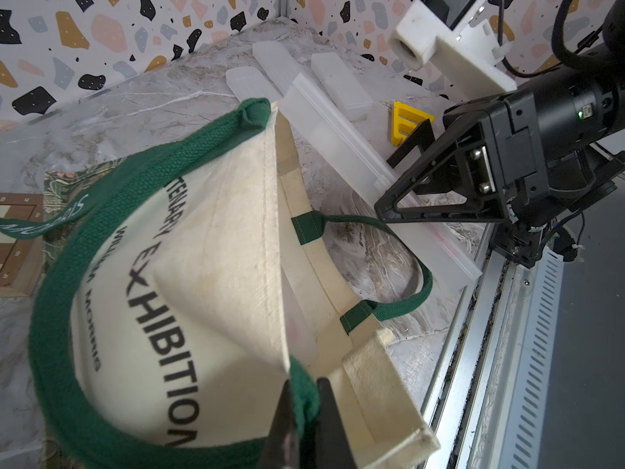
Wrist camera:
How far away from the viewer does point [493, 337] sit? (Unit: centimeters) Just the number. 36.0
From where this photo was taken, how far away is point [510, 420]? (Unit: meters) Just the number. 0.306
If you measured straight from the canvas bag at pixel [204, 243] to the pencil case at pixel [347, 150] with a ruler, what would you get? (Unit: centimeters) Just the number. 15.3
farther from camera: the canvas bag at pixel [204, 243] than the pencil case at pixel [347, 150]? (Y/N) N.
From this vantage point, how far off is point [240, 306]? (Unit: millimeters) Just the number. 98
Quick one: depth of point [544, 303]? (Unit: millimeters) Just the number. 399
